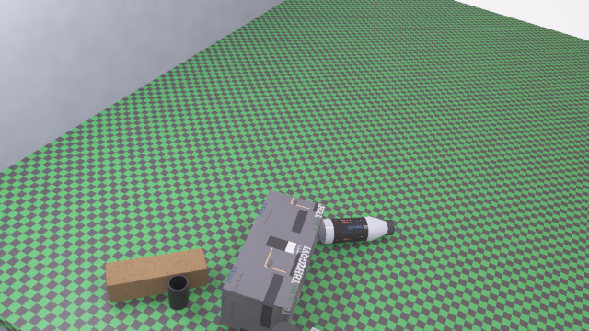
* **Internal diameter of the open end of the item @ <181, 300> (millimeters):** 26
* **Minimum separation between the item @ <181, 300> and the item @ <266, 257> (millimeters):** 60
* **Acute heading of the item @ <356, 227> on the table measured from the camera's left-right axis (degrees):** 11
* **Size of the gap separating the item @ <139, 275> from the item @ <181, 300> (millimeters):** 5
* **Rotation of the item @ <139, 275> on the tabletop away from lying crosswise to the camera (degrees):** 18
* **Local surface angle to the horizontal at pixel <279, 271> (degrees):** 0
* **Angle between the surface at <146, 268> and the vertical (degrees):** 90
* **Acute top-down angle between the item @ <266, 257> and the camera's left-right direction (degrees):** 74
